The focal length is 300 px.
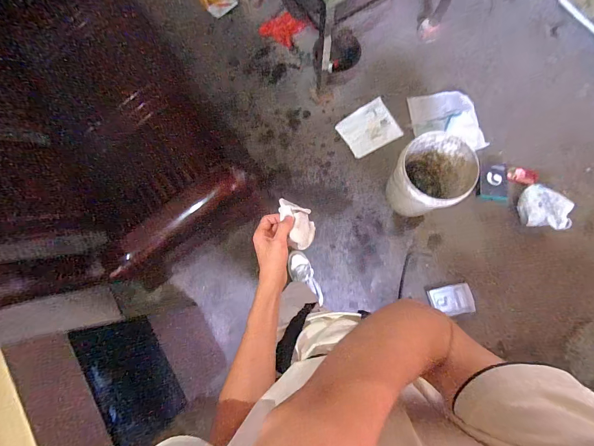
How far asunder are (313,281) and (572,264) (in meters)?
0.962

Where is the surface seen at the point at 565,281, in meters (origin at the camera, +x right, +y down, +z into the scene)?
(1.010, 0.220, 1.128)

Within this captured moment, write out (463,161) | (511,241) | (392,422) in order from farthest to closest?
(511,241) → (463,161) → (392,422)

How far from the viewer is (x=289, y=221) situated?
50.8cm

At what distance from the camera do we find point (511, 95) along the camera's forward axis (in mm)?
1372

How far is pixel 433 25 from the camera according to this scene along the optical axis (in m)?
1.355

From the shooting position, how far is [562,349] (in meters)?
1.135

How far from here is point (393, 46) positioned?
1.390 meters

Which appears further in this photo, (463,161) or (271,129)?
(271,129)

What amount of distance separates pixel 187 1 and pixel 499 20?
1418 millimetres

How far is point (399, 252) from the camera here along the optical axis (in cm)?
125.2

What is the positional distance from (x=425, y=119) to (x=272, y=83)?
69.7 centimetres

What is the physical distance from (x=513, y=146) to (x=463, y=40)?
1.802ft

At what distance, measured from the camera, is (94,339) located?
0.633m

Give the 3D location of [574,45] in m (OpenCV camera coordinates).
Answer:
(1.132, -0.726, 1.224)

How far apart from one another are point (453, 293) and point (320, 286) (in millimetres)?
523

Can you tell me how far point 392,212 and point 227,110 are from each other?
83.4 centimetres

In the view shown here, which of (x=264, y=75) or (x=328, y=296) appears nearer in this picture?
(x=328, y=296)

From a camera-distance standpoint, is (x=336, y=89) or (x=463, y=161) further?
(x=336, y=89)

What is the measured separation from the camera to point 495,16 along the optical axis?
133.1cm

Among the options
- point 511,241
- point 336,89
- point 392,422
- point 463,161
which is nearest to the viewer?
point 392,422

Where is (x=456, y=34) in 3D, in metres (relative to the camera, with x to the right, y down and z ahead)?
(0.737, -0.872, 1.389)

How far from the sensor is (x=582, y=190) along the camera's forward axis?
124.6 cm
